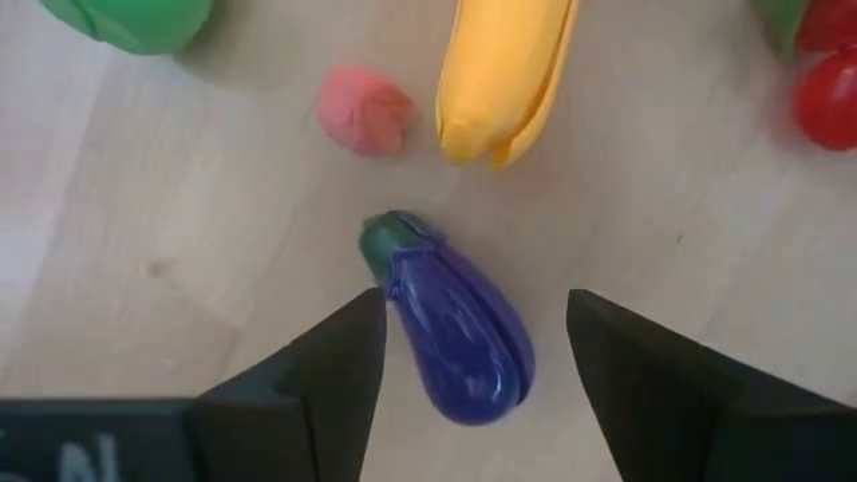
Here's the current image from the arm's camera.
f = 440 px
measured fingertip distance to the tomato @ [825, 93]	11 cm
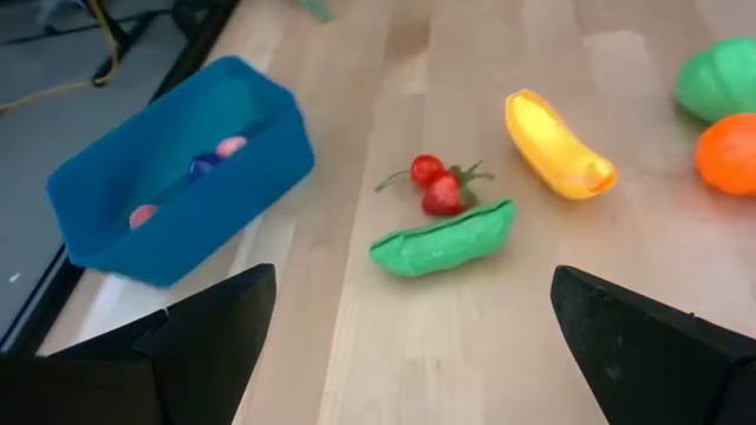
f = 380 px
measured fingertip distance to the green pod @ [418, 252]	12 cm
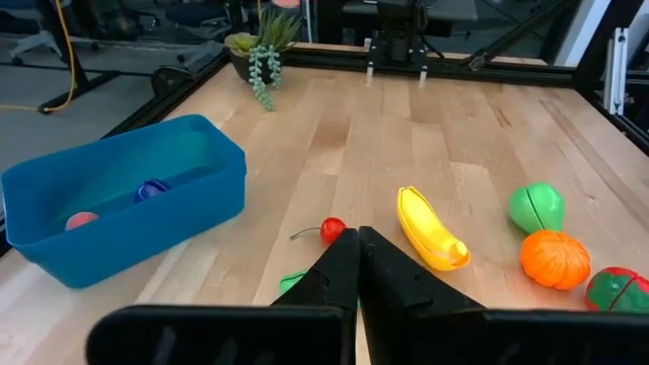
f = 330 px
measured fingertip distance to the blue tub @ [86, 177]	35 cm
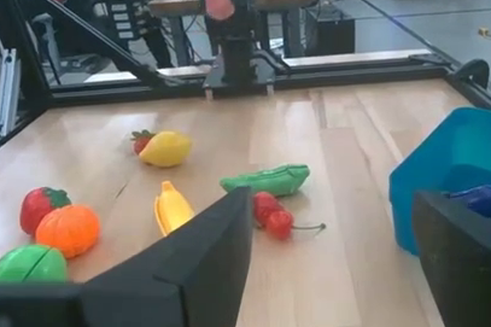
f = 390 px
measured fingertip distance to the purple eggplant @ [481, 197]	29 cm
